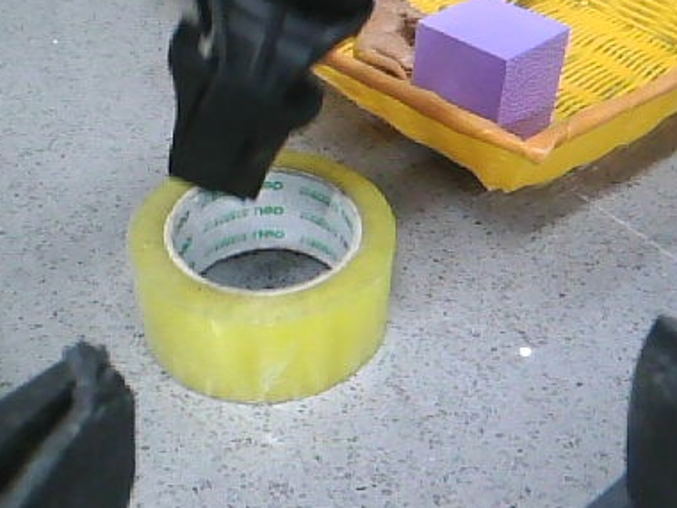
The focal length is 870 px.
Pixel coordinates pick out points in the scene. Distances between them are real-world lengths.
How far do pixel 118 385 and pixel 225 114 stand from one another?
21.6cm

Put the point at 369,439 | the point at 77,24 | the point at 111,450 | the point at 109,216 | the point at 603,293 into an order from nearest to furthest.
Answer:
1. the point at 111,450
2. the point at 369,439
3. the point at 603,293
4. the point at 109,216
5. the point at 77,24

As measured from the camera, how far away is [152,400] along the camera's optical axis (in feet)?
1.20

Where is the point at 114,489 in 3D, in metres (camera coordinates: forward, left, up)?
(0.101, 0.025, -0.026)

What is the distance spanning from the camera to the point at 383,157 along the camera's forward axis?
19.27 inches

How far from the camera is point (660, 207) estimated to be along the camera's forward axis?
0.46 metres

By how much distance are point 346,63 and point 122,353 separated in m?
0.18

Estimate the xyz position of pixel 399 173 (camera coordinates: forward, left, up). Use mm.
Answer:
(479, -34, 44)

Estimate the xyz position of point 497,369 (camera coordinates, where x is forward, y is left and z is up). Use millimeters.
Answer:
(378, -69, -50)

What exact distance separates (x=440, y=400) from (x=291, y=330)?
7.5 centimetres

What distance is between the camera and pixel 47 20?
23.56 inches

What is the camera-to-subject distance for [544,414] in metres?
0.36

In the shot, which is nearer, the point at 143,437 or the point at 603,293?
the point at 143,437

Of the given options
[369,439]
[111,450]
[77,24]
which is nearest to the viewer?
[111,450]

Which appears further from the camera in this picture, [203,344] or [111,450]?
[203,344]

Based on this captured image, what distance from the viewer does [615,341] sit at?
391mm

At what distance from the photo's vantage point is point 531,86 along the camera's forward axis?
454mm

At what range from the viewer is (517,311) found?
404mm

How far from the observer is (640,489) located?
0.333 ft

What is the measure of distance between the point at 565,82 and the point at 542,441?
0.27 m

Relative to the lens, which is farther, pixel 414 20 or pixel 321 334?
pixel 414 20

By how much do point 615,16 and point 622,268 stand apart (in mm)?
258

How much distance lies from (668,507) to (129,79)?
49.9 centimetres
